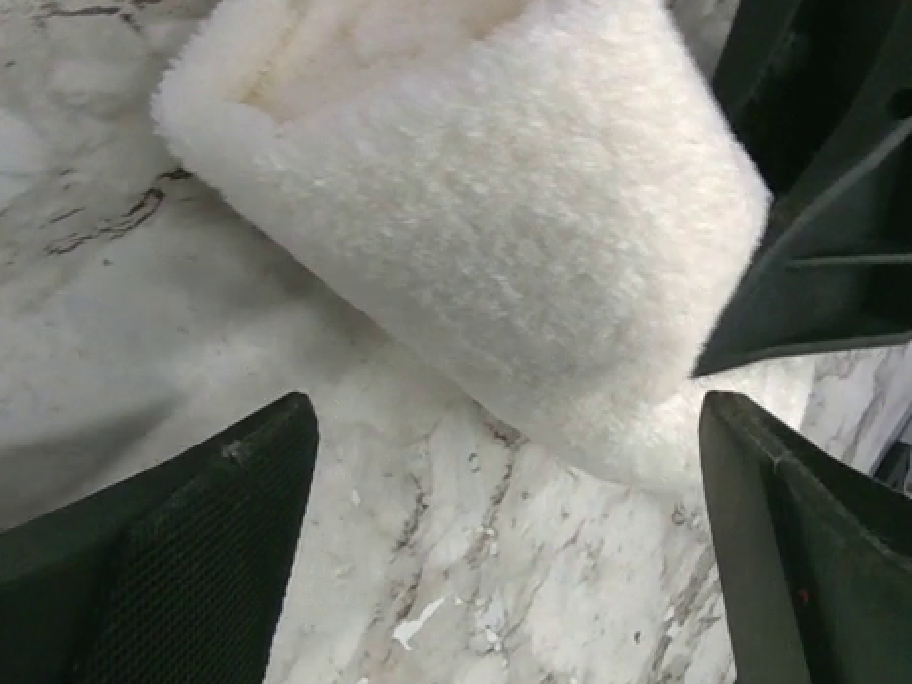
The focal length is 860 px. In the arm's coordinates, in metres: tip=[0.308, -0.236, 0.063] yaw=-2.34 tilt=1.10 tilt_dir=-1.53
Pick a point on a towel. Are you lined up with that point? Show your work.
Towel: at (432, 101)
Going straight down, the gripper lands at: (312, 367)
Error right in the picture ~ -0.023 m (measured parallel to the ground, though from here the point appears right of the landing spot)
Error up in the picture ~ 0.051 m
Picture right, in the arm's axes = (cos(yaw), sin(yaw)) = (cos(-2.34), sin(-2.34)) = (-0.696, -0.718)
Picture up, in the arm's axes = (-sin(yaw), cos(yaw)) = (0.718, -0.696)
Move = error right * picture right + error up * picture up = -0.023 * (-0.696, -0.718) + 0.051 * (0.718, -0.696) = (0.053, -0.019) m
New position = tip + move = (0.308, -0.236) + (0.053, -0.019) = (0.361, -0.255) m
Distance to move = sqrt(0.053**2 + (-0.019)**2) = 0.056 m
Lined up (within 0.02 m)? 0.056 >= 0.02, so no
